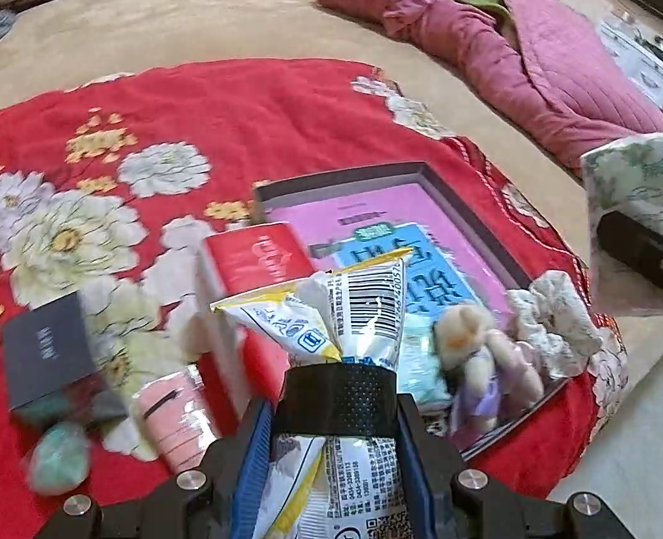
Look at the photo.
Would you say the white lacy scrunchie at 559,324 or the yellow-and-white tissue pack at 330,319 is farther from the camera?
Answer:
The white lacy scrunchie
How far is the white lacy scrunchie at 559,324 from the yellow-and-white tissue pack at 330,319?
Answer:
28.1 centimetres
Say the depth of the blue pack at 440,276.
Answer:
38.6 centimetres
how far is the pink cylinder at 179,420 from the dark grey box at 49,350 in real life
Answer:
10.3 centimetres
Determine the additional camera distance of the pink floor at 401,197 over the red box at 255,267.
Answer:
20.9 centimetres
depth of the pink quilt at 516,58
Answer:
74.3 centimetres
